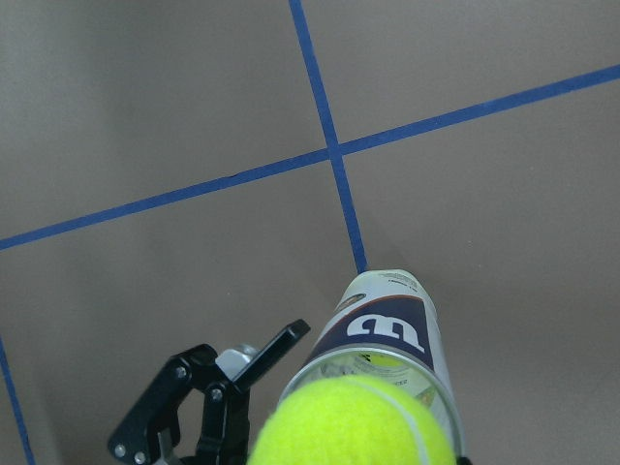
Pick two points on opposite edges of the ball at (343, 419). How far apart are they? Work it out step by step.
Physical size ~ 4.9 cm
Edge pixels: (267, 419), (434, 419)
Size in pixels = 434 - 267 = 167 px
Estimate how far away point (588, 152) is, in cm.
33.3
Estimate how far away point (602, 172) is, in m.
0.33
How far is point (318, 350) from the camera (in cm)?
20.5
